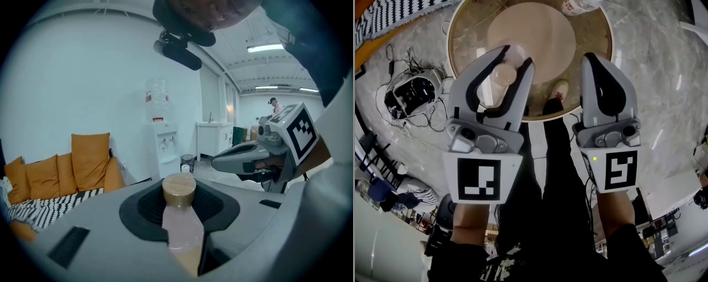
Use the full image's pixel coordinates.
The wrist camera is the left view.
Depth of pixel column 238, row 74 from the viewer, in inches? around 104.4 inches
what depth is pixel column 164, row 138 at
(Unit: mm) around 906 millimetres
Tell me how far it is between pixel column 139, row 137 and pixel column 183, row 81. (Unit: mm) around 1294 millimetres
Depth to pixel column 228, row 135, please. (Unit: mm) around 1740 millimetres
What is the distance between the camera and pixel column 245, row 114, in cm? around 435.5 centimetres
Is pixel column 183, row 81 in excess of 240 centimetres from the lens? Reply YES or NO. NO
